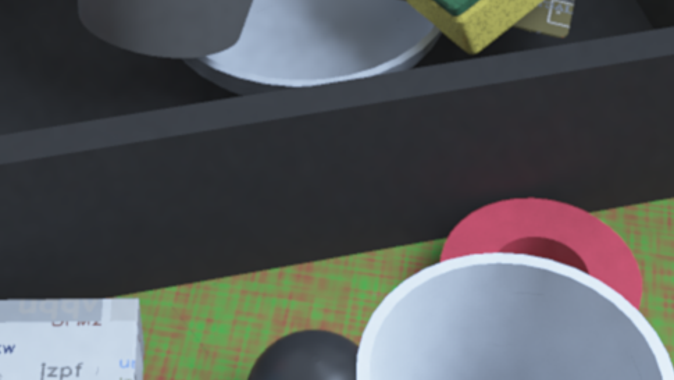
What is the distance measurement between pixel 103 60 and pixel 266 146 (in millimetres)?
136

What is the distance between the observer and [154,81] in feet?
1.77

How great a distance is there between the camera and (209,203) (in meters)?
0.45

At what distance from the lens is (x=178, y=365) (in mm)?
456

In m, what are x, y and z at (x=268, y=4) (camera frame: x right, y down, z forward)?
(-0.028, -0.076, 0.565)

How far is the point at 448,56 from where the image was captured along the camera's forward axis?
554mm

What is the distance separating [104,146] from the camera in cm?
41.8

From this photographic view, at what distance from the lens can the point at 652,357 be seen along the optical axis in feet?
1.12

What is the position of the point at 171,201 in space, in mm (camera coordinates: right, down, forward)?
(-53, 4, 444)

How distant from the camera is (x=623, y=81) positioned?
17.98 inches

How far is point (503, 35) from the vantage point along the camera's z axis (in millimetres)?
563

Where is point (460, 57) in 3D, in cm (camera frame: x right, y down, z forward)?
(4.9, -5.2, 55.4)

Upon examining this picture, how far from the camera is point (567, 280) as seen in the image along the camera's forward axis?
14.07 inches
